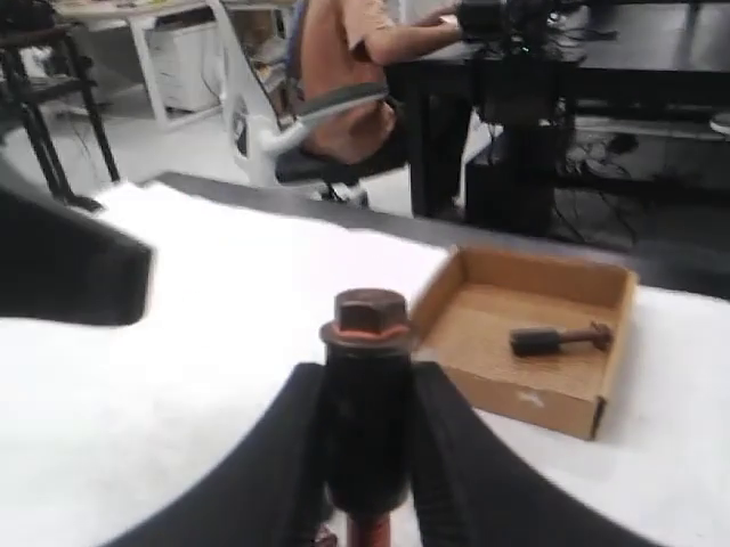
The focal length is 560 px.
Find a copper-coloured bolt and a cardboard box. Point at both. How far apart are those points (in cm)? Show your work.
Copper-coloured bolt: at (368, 313), depth ≈ 11.6 cm
Cardboard box: at (548, 392), depth ≈ 36.7 cm
Gap in the image plane ≈ 14.2 cm
Depth gap = 36.7 − 11.6 = 25.1 cm
Straight-line distance = √(gap in the image plane² + depth gap²) = √(14.2² + 25.1²) = 28.8 cm
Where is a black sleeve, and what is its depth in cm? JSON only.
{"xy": [366, 433], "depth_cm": 11.1}
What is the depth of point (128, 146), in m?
3.137
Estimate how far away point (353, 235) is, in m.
0.652
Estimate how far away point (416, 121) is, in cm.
143.0
